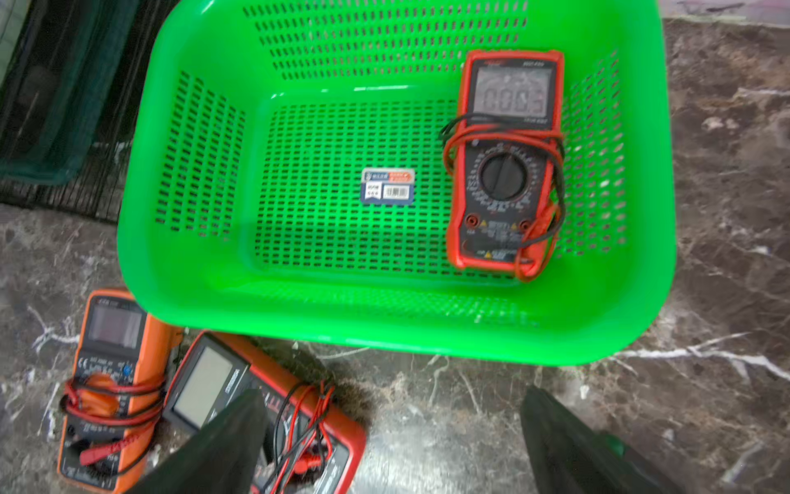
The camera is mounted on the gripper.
Relative to the red multimeter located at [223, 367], is the gripper on the right or the left in this photo?
Answer:
right
Relative to the barcode label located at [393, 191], tell me if the red multimeter is right or left in the image.
Answer:
left
Measured directly from the gripper's fingertips, is the green perforated basket located at [292, 93] more than 200 millimeters away?
Answer:
yes
